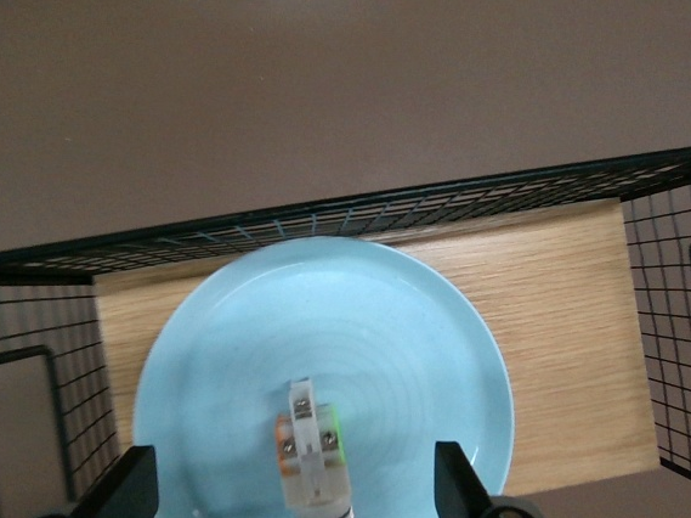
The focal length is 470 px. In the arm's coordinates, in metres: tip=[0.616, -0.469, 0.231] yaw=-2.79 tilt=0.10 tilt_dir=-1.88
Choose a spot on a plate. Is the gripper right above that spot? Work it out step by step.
Plate: pixel (409, 332)
Where the gripper would land: (298, 403)
Offset right in the picture ≈ 0.058 m
Offset up in the picture ≈ 0.032 m
Picture right, in the arm's axes = (cos(yaw), sin(yaw)) = (cos(-2.79), sin(-2.79)) = (-0.939, -0.344)
Picture up, in the arm's axes = (-sin(yaw), cos(yaw)) = (0.344, -0.939)
Move = offset right · picture right + offset up · picture up = 0.058 · (-0.939, -0.344) + 0.032 · (0.344, -0.939) = (-0.043, -0.050) m
Target = tip + move = (0.616, -0.469) + (-0.043, -0.050) = (0.573, -0.519) m
Length of the move = √((-0.043)² + (-0.050)²) = 0.066 m
Lined up (within 0.02 m)? 0.066 ≥ 0.02, so no
